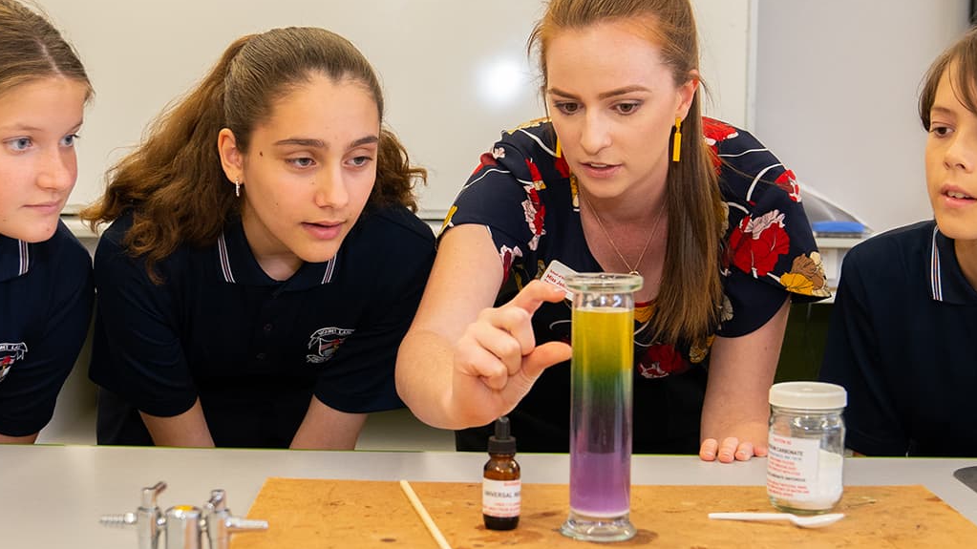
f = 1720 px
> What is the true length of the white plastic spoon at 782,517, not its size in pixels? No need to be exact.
0.1 metres
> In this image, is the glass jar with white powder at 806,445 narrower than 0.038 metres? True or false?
false
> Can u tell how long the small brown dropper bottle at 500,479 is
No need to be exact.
0.1 metres
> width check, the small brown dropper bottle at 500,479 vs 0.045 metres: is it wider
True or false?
false
